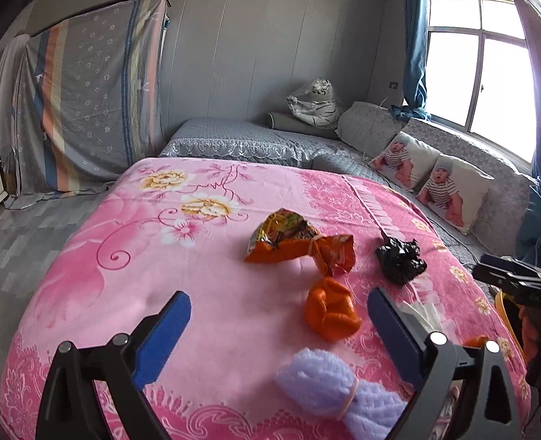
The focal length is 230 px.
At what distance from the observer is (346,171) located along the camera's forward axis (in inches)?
45.00

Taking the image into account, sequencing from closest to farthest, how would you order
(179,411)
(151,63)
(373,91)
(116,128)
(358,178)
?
(179,411), (358,178), (151,63), (116,128), (373,91)

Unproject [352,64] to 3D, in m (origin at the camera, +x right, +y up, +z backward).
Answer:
(0.907, 1.787, -2.006)

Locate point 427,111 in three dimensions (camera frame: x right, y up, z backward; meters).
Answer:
(1.461, 1.048, -1.563)

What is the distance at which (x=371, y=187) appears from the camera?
0.559 m

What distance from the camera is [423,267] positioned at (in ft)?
0.852

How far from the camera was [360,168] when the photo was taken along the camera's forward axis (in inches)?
50.72

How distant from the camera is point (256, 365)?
0.163 m

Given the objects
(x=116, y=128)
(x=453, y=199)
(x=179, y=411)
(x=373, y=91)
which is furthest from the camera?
(x=373, y=91)

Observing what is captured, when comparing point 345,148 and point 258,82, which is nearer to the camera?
point 345,148

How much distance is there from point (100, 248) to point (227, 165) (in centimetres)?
35.6

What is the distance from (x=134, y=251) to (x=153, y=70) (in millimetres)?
1762

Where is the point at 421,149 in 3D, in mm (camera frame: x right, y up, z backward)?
(944, 456, -1148)

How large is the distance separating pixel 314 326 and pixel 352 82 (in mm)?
2728

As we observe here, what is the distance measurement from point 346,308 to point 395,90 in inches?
97.08

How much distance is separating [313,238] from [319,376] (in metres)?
0.167

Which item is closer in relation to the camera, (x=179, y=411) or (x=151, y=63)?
(x=179, y=411)

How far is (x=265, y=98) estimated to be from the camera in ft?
6.803

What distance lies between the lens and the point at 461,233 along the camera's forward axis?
2.697 ft

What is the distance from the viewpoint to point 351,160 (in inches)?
56.07

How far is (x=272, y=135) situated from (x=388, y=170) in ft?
3.021

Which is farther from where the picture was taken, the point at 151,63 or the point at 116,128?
the point at 116,128

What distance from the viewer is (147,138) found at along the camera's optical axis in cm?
151.5
